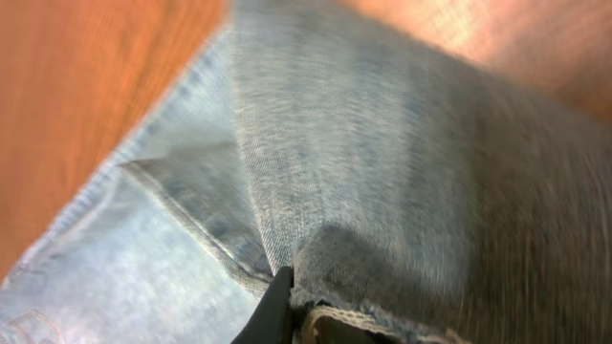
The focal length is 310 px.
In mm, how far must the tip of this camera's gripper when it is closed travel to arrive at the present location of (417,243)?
74

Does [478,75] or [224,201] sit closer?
[478,75]

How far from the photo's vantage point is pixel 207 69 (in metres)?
0.19

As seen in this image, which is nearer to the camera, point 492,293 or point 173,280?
point 492,293

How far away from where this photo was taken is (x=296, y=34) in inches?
6.13

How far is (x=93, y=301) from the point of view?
335 millimetres

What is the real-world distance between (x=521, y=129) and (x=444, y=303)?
0.08m

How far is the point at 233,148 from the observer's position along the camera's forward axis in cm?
19.4

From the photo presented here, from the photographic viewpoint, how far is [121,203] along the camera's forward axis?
0.27 m

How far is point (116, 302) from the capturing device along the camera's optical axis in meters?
0.31

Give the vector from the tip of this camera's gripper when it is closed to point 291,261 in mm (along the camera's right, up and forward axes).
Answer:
(-7, -19, 91)

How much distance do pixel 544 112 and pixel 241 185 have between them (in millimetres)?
155

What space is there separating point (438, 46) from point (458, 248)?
88 millimetres

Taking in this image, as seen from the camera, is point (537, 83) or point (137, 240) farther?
point (137, 240)

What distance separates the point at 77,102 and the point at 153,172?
11.3 cm

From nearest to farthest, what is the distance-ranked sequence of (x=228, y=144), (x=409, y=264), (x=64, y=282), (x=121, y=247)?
(x=409, y=264) → (x=228, y=144) → (x=121, y=247) → (x=64, y=282)

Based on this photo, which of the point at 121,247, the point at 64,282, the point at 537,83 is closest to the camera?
the point at 537,83

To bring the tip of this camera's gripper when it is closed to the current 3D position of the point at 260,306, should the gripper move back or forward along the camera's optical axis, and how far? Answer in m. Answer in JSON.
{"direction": "back", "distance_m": 0.027}

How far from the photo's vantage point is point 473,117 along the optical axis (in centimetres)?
12.4

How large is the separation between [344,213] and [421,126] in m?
0.06

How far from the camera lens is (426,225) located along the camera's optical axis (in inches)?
5.59

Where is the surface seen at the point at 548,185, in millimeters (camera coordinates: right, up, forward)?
(94, -6, 117)

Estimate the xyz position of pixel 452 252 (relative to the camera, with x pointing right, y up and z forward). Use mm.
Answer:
(67, -37, 139)

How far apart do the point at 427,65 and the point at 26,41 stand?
1.213 feet

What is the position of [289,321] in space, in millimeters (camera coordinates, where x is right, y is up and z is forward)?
(-3, -32, 66)

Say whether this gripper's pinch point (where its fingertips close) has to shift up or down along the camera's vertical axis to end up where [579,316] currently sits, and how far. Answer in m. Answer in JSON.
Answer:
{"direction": "down", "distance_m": 0.023}

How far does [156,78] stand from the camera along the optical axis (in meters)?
0.22
